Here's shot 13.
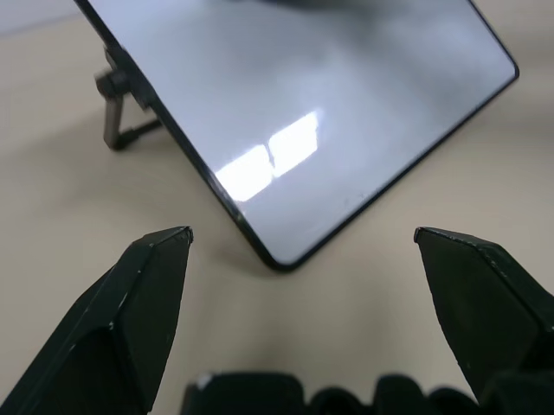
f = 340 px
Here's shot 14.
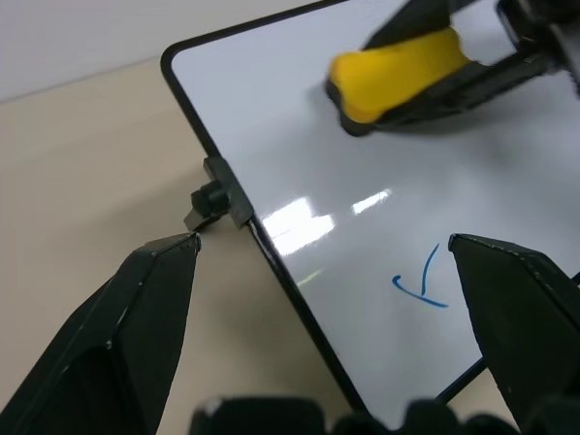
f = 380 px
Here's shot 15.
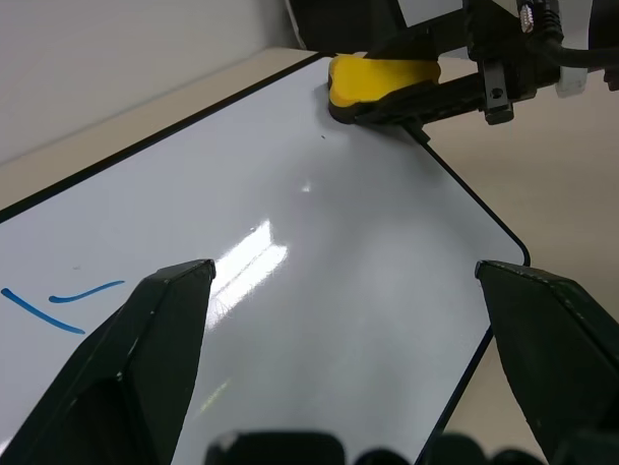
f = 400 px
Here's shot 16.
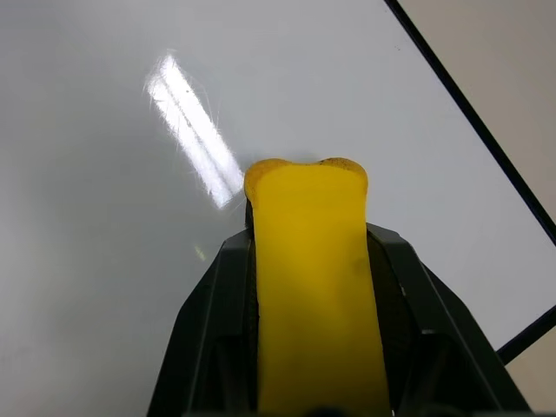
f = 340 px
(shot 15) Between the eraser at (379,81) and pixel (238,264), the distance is 5.3 in.
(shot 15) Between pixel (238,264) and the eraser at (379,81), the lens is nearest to pixel (238,264).
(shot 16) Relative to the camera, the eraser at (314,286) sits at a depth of 3.0 in.
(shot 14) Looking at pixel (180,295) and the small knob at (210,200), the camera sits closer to pixel (180,295).
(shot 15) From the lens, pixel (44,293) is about 6.0 in away.
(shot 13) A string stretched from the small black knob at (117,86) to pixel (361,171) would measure 5.3 in.
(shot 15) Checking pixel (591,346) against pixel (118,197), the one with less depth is pixel (591,346).
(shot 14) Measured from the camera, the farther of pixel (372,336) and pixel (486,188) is pixel (486,188).
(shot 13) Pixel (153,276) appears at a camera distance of 2.8 in.
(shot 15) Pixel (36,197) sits 6.6 in from the camera.
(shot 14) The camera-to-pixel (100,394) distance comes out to 2.4 in.
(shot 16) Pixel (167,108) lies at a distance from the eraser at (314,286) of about 3.2 in.
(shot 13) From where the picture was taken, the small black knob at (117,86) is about 6.3 in away.
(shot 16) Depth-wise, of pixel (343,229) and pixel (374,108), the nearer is pixel (343,229).
